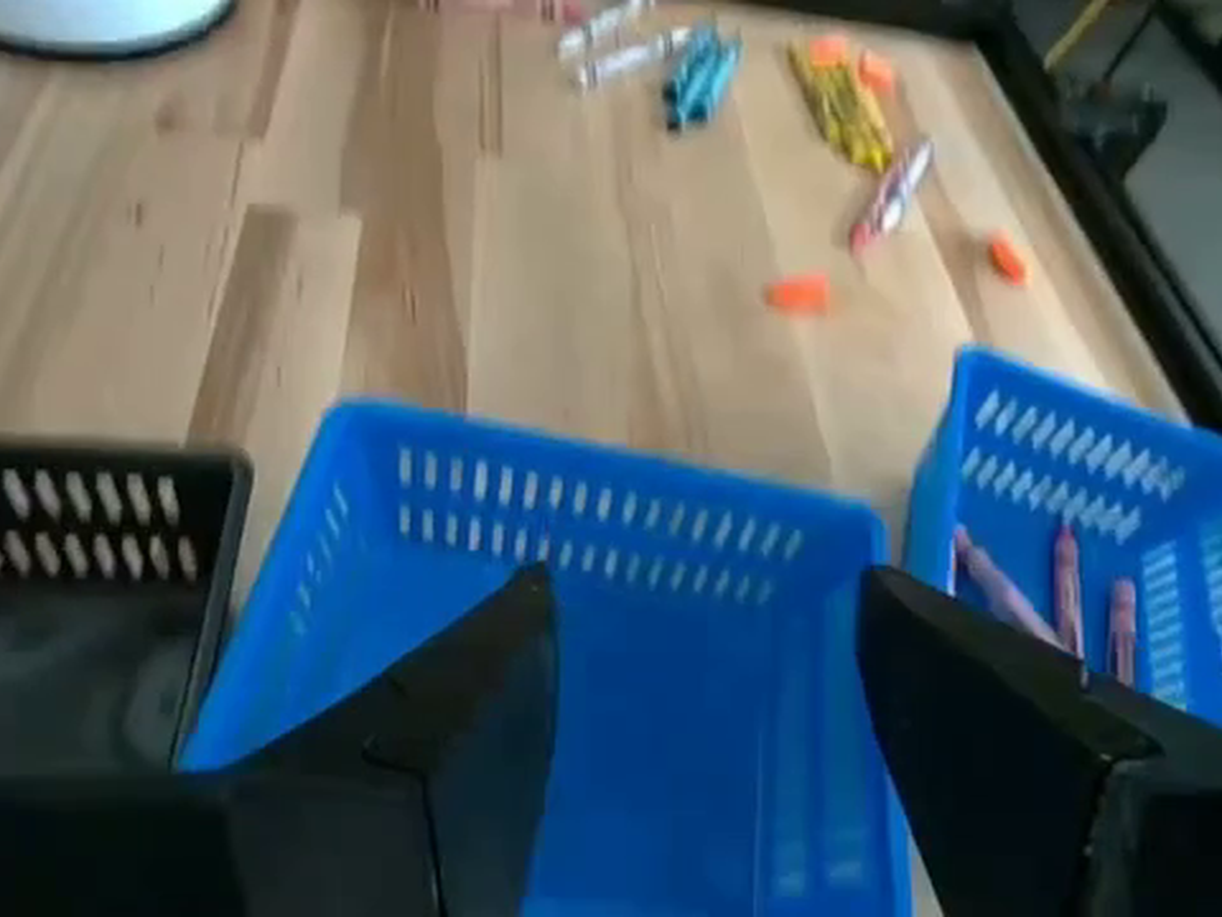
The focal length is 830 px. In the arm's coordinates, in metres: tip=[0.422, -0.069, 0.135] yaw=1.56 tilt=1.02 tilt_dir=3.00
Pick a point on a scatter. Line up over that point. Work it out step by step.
Scatter: at (849, 113)
Going straight down, the gripper lands at: (577, 837)
Offset right in the picture ≈ 0.127 m
Offset up in the picture ≈ 0.364 m
Picture right, in the arm's axes = (cos(yaw), sin(yaw)) = (cos(1.56), sin(1.56)) = (0.011, 1.000)
Picture up, in the arm's axes = (-sin(yaw), cos(yaw)) = (-1.000, 0.011)
Move = offset right × picture right + offset up × picture up = 0.127 × (0.011, 1.000) + 0.364 × (-1.000, 0.011) = (-0.363, 0.131) m
Target = tip + move = (0.422, -0.069) + (-0.363, 0.131) = (0.059, 0.062) m
Distance to move = √((-0.363)² + 0.131²) = 0.386 m
Lined up already (within 0.02 m)? 0.386 ≥ 0.02, so no
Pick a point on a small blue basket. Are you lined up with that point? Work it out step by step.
Small blue basket: at (1136, 551)
Going straight down, the gripper lands at: (577, 837)
Offset right in the picture ≈ 0.203 m
Offset up in the picture ≈ 0.104 m
Picture right, in the arm's axes = (cos(yaw), sin(yaw)) = (cos(1.56), sin(1.56)) = (0.011, 1.000)
Picture up, in the arm's axes = (-sin(yaw), cos(yaw)) = (-1.000, 0.011)
Move = offset right × picture right + offset up × picture up = 0.203 × (0.011, 1.000) + 0.104 × (-1.000, 0.011) = (-0.102, 0.204) m
Target = tip + move = (0.422, -0.069) + (-0.102, 0.204) = (0.320, 0.135) m
Distance to move = √((-0.102)² + 0.204²) = 0.228 m
Lined up (within 0.02 m)? 0.228 ≥ 0.02, so no
